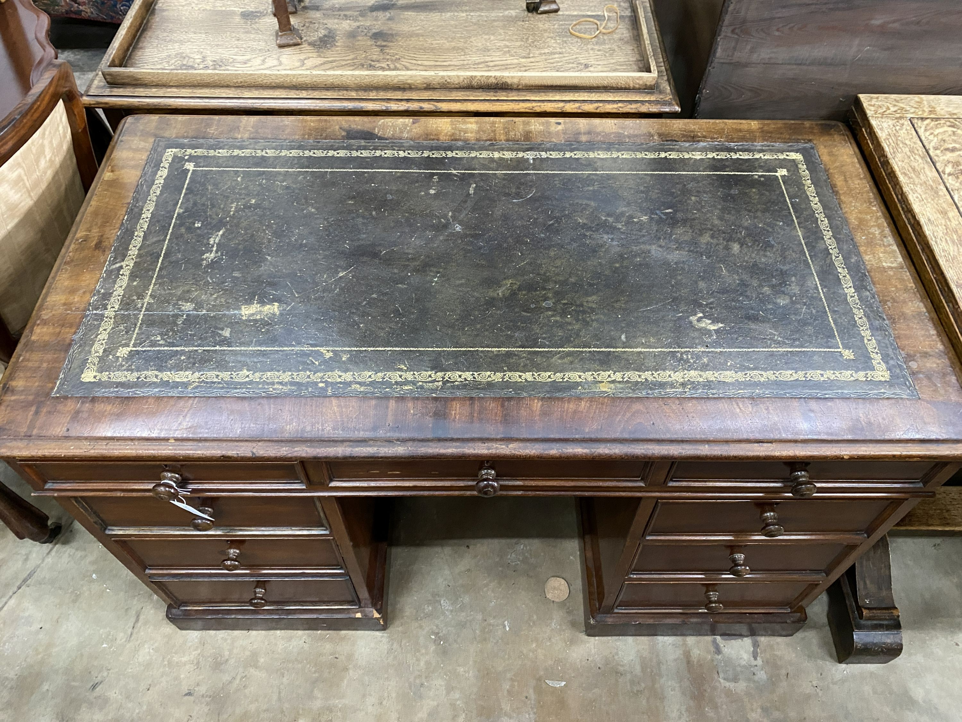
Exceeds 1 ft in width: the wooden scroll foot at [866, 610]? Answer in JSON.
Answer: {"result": false}
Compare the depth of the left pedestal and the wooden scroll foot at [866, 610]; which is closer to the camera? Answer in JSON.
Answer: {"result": "left pedestal"}
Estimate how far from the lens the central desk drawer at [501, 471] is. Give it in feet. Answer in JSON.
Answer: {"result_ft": 4.0}
